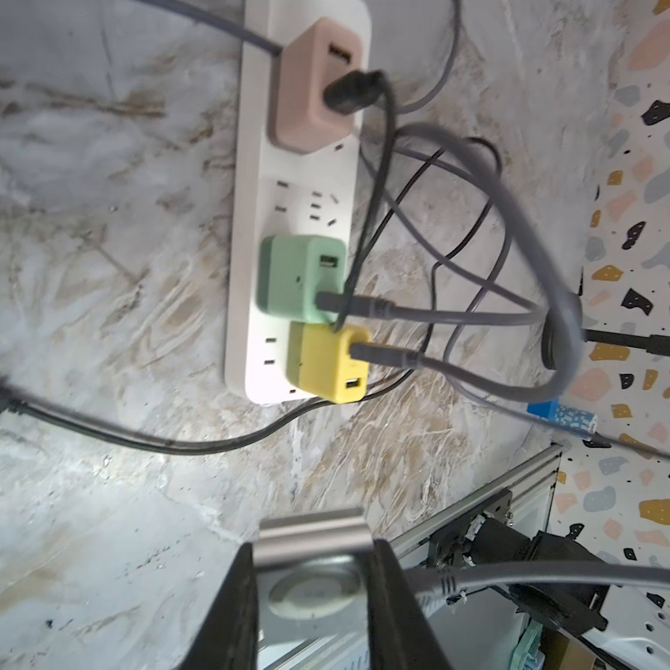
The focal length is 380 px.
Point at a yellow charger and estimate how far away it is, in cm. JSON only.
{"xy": [326, 361], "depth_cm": 21.0}
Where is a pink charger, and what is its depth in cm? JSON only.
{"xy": [315, 88], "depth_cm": 16.7}
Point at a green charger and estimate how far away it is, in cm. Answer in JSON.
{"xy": [297, 280], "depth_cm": 18.8}
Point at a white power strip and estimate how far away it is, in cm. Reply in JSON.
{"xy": [289, 192], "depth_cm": 21.8}
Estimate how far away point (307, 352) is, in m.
0.22
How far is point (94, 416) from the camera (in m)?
0.20
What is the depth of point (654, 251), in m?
0.60
